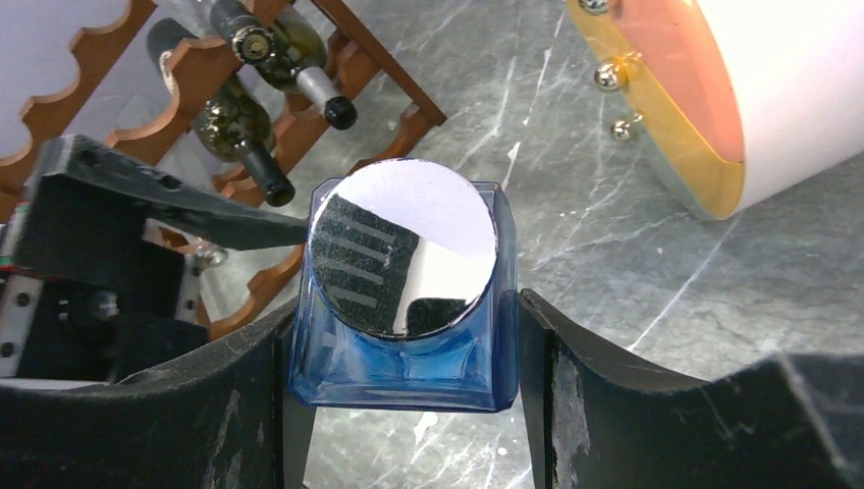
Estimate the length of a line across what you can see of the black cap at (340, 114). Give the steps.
Physical span ≈ 2.9 cm
Endpoints: (332, 98), (347, 128)
Apparent span = √((347 - 332)² + (128 - 98)²) = 34 px
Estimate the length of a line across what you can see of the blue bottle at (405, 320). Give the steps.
Physical span ≈ 6.2 cm
Endpoints: (402, 408), (411, 159)
Apparent span = √((411 - 402)² + (408 - 159)²) = 249 px
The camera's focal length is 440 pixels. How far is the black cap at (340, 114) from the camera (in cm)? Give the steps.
Distance = focal length · physical span / apparent span = 440 · 2.9 / 34 = 37.5 cm
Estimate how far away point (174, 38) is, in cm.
49.3
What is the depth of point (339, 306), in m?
0.098
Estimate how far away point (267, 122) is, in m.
0.468
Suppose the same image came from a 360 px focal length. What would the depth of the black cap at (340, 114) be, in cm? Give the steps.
Distance = focal length · physical span / apparent span = 360 · 2.9 / 34 = 30.7 cm
